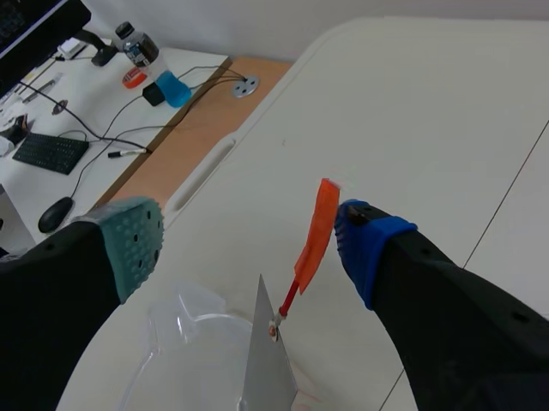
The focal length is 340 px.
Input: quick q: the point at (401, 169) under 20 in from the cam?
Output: yes
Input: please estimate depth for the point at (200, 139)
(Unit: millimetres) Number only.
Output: 787
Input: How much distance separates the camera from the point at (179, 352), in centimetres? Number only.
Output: 27.7
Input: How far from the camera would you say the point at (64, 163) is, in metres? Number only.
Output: 0.946
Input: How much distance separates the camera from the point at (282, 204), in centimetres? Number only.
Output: 31.3
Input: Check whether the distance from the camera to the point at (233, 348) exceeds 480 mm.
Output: no
